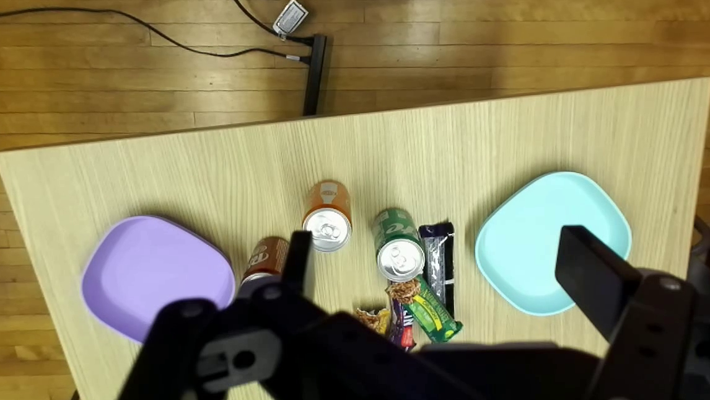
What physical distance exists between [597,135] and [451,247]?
23.5 centimetres

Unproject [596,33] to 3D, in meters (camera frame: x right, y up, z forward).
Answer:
(0.655, 0.451, 1.230)

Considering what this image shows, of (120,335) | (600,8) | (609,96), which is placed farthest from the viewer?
(600,8)

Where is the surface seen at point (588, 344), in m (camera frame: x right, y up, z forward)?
(0.352, -0.218, 0.688)

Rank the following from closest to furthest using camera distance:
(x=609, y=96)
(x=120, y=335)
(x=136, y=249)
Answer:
(x=609, y=96), (x=136, y=249), (x=120, y=335)

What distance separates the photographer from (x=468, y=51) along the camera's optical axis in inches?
48.62

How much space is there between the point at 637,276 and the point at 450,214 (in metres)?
0.49

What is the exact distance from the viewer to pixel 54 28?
1.19m

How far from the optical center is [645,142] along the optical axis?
0.59m

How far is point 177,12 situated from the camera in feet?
3.89

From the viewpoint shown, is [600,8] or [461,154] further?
[600,8]

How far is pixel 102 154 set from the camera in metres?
0.57

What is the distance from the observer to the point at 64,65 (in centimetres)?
122.1

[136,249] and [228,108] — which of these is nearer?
[136,249]

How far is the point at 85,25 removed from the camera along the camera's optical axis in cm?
118.9

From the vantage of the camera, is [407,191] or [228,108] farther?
[228,108]

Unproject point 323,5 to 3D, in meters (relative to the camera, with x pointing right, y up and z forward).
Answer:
(-0.082, 0.512, 1.184)

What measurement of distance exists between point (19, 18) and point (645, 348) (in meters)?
1.53

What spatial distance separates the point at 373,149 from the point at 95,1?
1023 millimetres

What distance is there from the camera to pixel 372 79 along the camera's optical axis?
1.25m

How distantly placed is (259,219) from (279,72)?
0.75 metres

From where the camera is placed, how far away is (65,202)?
1.930 ft

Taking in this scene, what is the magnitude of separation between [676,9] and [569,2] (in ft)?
0.96
